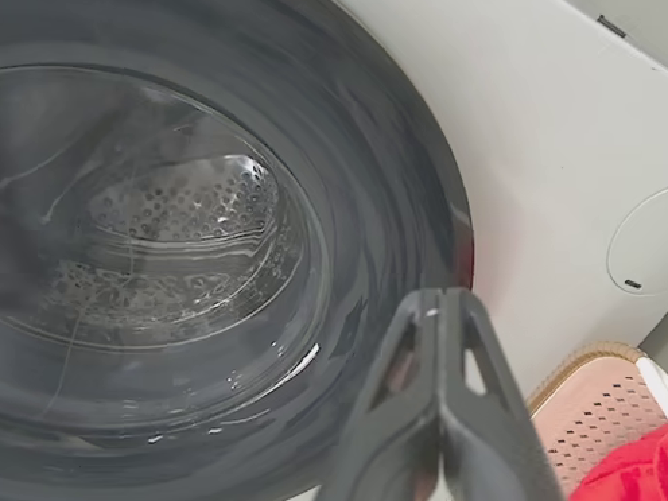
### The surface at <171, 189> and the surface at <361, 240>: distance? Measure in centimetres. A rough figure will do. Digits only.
14

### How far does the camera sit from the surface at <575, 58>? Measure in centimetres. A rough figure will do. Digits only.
45

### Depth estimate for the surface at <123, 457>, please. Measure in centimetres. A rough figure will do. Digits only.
58

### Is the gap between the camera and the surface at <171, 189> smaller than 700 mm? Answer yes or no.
Yes.

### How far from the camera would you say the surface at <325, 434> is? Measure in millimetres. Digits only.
556

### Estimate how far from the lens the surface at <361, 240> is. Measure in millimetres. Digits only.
484

